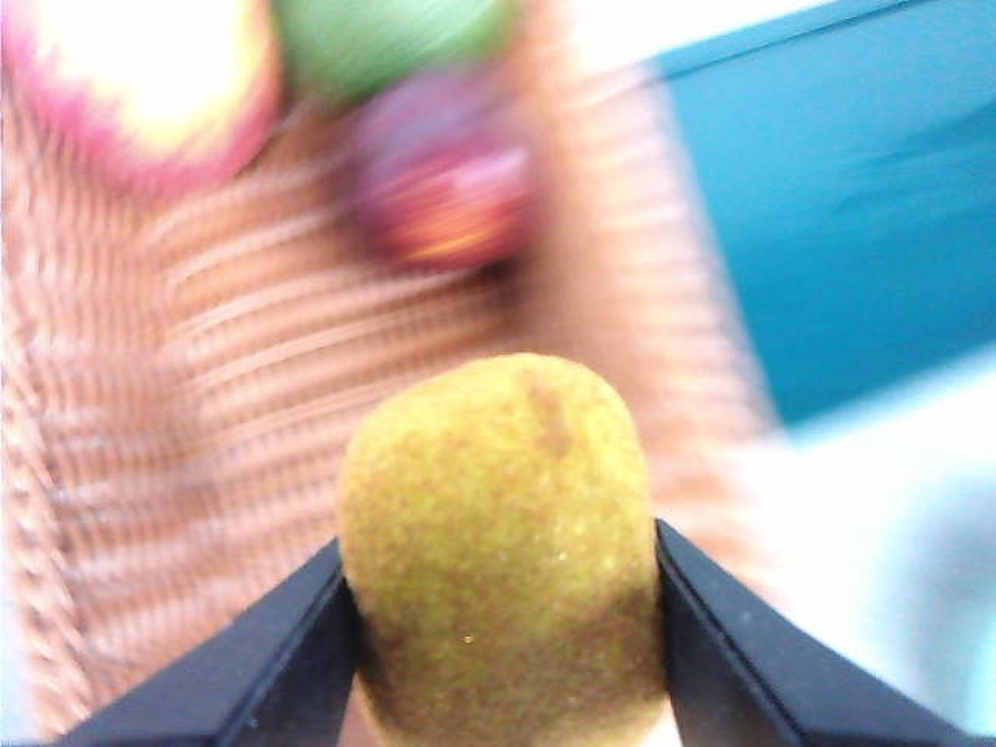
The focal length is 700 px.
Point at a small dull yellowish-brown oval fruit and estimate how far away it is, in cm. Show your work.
Location: (500, 561)
Opposite edges: (346, 571), (653, 541)
Span in pixels = sqrt((653 - 346)**2 + (571 - 541)**2) = 308 px
Physical span ~ 4.4 cm
Depth = focal length * physical span / span in pixels = 700 * 4.4 / 308 = 10.0 cm
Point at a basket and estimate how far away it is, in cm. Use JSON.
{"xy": [203, 343], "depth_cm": 24.5}
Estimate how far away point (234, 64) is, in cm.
20.7
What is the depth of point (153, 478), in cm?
22.2
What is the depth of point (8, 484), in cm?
18.6
